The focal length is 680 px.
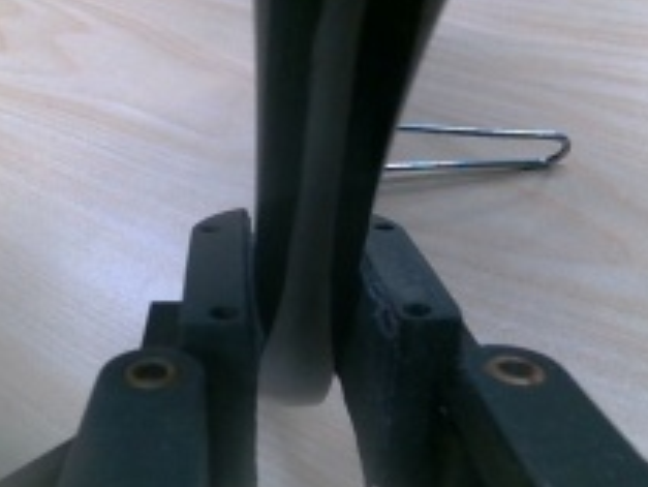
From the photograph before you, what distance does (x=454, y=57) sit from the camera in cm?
23.4

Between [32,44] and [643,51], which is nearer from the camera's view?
[643,51]

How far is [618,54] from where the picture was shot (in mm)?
228

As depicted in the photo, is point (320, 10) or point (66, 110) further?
point (66, 110)

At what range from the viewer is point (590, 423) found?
0.221ft

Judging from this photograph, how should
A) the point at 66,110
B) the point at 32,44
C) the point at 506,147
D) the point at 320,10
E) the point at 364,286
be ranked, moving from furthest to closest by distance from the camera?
1. the point at 32,44
2. the point at 66,110
3. the point at 506,147
4. the point at 364,286
5. the point at 320,10

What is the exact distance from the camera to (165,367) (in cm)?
7.1

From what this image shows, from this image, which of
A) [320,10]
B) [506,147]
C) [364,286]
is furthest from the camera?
[506,147]

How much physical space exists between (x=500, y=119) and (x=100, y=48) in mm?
152

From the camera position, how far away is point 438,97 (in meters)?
0.226

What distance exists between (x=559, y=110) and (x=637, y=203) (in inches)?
1.51

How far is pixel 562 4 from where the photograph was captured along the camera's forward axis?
0.242 metres

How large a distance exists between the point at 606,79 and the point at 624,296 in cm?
7.6

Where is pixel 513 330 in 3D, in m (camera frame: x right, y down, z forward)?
(0.048, 0.022, 0.182)

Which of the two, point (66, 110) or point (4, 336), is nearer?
point (4, 336)

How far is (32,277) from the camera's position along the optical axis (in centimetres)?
20.3

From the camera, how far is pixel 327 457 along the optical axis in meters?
0.168

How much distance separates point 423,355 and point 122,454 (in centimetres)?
3.6

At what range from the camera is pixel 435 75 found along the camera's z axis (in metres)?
0.231

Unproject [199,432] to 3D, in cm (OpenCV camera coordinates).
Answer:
(-1.2, 1.7, 6.2)

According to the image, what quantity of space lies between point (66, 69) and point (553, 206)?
18.1cm

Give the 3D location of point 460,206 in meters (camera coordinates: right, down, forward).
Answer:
(0.039, -0.011, 0.203)

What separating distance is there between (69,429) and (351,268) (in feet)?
0.412
